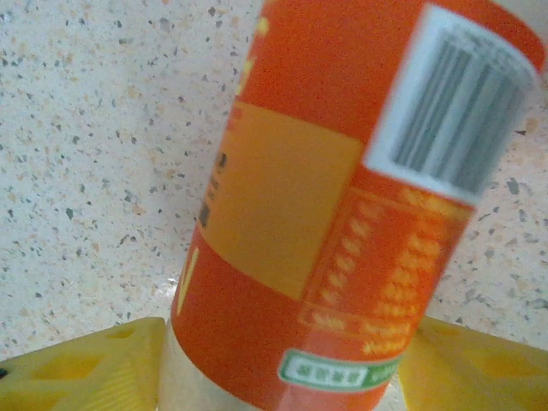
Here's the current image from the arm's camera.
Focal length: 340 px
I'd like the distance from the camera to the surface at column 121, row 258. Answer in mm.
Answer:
128 mm
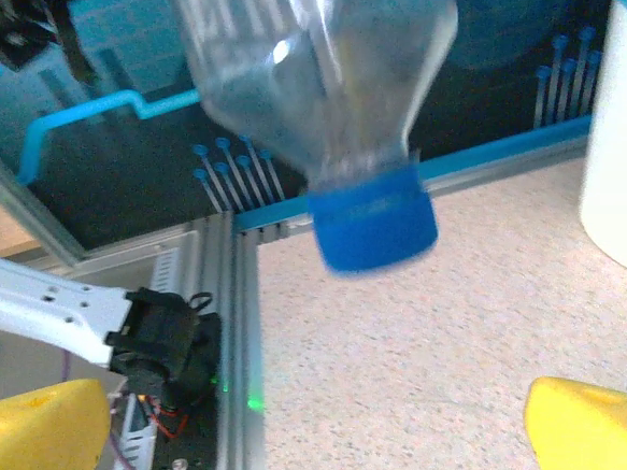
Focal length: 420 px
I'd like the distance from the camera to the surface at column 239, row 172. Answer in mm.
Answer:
676 mm
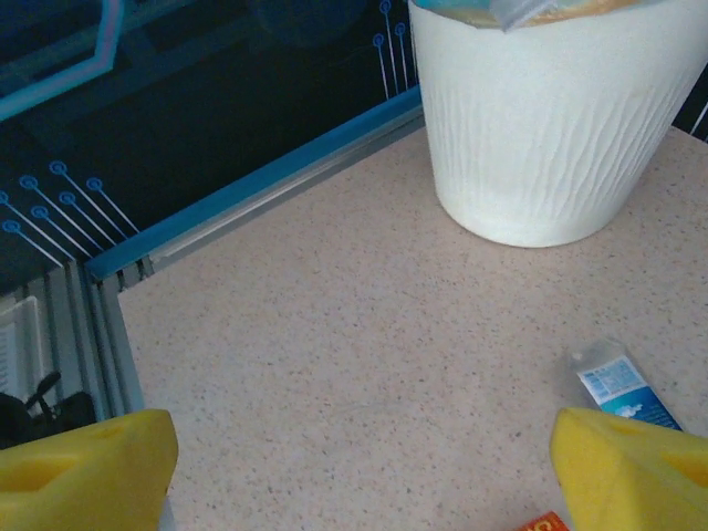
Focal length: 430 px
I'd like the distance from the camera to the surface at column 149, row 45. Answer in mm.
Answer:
475 mm
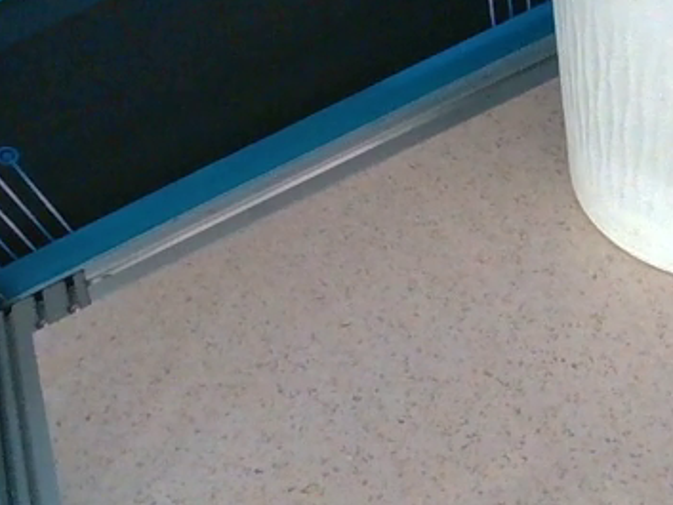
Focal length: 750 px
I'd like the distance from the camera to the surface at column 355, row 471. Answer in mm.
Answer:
459 mm
